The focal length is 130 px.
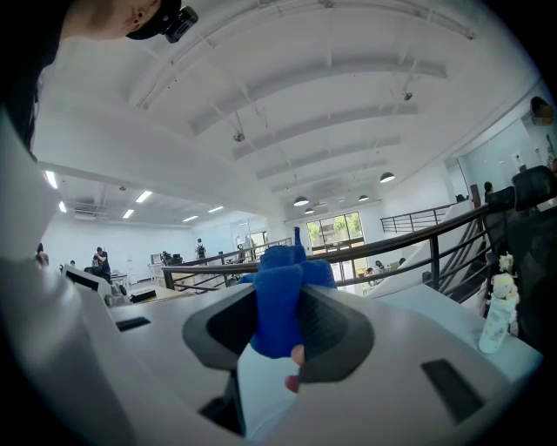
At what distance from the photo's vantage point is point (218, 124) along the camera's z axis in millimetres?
2318

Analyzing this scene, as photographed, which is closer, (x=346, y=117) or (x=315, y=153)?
(x=346, y=117)

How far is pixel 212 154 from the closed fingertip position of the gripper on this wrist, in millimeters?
3625

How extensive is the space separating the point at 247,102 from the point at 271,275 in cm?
285.0

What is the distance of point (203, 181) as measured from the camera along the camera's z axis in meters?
2.595

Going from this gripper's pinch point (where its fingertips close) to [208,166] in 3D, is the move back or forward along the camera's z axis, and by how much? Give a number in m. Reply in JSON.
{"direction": "forward", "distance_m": 2.676}

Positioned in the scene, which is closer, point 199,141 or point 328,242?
point 199,141

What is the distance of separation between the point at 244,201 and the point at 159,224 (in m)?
3.652

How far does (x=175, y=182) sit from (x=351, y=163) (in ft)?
18.565

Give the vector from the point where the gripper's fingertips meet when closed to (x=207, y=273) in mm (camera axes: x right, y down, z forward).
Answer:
(-687, 516, 1012)

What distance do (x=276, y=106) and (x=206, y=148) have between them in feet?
6.078

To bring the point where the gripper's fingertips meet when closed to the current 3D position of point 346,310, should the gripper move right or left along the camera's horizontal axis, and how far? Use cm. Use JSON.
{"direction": "right", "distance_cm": 4.3}

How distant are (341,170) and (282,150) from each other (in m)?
2.831

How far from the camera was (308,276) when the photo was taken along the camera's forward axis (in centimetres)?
9.8

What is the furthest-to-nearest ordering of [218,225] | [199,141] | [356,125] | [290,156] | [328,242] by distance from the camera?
[328,242] → [218,225] → [290,156] → [356,125] → [199,141]

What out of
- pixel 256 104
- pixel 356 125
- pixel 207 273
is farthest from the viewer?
pixel 356 125

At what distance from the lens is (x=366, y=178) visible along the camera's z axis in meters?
5.386

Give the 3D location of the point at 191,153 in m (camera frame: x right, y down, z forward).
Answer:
(-1.856, -1.318, 2.333)

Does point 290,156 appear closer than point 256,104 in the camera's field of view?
No

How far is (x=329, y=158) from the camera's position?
424.5cm

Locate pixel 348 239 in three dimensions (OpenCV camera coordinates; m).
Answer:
(3.680, 1.258, 6.249)

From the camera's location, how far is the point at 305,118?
2.754 metres

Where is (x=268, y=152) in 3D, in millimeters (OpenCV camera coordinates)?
(-301, -1940, 3752)

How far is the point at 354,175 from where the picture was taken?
525.5cm

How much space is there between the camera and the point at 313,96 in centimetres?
211.7

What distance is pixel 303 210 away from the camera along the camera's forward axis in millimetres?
7307

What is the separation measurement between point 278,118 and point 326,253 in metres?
3.164
